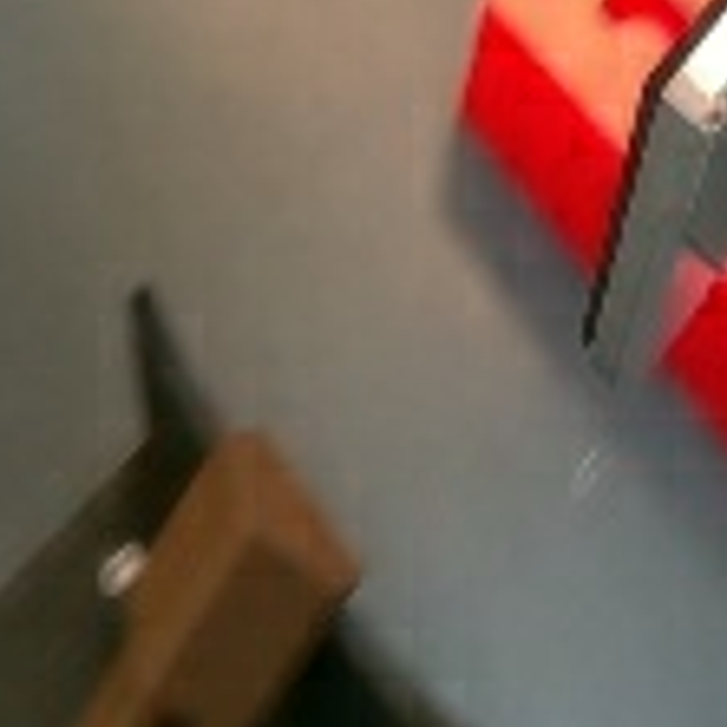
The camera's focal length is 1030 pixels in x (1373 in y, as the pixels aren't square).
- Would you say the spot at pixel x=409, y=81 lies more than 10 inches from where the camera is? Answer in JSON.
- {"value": true}
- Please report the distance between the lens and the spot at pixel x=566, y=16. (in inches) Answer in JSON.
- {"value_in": 13.8}
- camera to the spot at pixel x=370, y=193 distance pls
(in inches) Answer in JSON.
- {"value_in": 14.8}
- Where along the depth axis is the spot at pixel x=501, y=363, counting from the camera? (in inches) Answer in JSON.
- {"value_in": 14.1}
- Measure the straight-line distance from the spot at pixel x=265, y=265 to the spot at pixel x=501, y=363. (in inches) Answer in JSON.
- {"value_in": 3.4}
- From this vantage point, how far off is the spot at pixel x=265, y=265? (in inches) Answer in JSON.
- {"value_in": 14.1}
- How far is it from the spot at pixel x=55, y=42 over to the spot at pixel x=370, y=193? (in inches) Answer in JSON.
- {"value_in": 5.0}
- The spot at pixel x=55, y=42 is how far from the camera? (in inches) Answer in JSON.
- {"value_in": 15.0}
